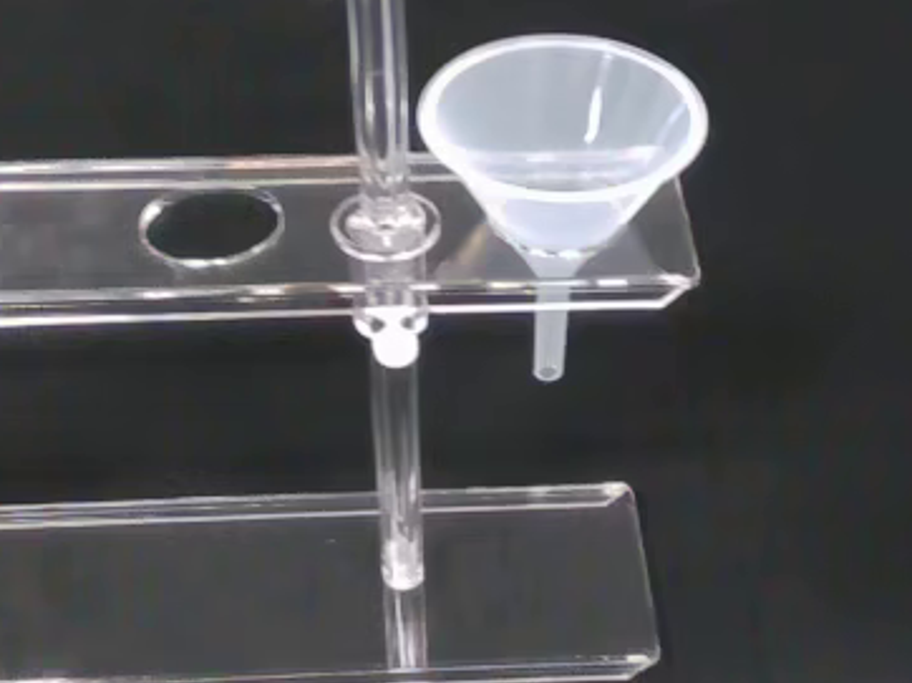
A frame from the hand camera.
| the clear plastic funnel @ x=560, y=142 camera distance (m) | 0.510 |
